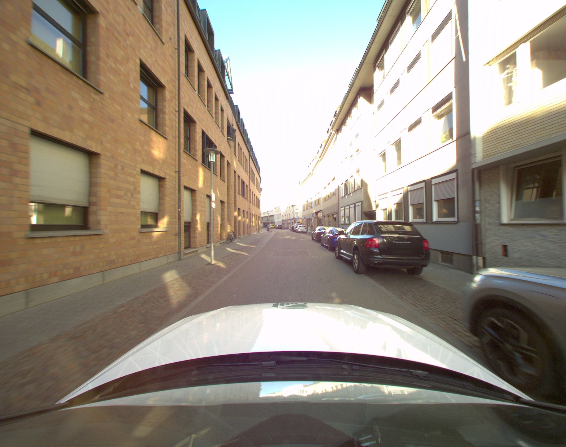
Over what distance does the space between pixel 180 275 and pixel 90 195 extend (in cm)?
324

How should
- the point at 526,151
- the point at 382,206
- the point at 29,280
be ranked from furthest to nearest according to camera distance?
the point at 382,206, the point at 526,151, the point at 29,280

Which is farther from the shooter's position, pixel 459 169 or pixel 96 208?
pixel 459 169

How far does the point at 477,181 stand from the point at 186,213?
11819 millimetres

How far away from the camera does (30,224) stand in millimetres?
4141

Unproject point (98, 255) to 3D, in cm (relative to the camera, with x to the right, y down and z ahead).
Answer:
(-497, 88, 557)

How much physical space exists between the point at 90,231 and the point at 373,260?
25.0 ft

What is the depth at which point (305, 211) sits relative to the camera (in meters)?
52.7

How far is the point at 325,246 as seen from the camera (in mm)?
14981

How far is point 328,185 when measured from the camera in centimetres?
2978

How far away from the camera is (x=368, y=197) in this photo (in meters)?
15.6

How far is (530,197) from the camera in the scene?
524cm

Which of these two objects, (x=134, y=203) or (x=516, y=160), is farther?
(x=134, y=203)

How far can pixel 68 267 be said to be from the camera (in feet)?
15.9

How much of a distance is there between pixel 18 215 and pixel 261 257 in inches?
290

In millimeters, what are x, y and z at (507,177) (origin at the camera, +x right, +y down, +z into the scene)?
(5816, -1163, 5583)

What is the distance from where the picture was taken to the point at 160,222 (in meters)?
8.72

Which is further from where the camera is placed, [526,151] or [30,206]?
[526,151]

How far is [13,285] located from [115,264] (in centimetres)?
224

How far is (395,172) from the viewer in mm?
10820

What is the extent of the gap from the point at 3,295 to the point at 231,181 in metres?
17.4

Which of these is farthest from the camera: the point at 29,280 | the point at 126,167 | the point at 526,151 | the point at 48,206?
the point at 126,167

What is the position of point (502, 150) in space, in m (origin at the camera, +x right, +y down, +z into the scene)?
(5.35, -1.77, 5.26)
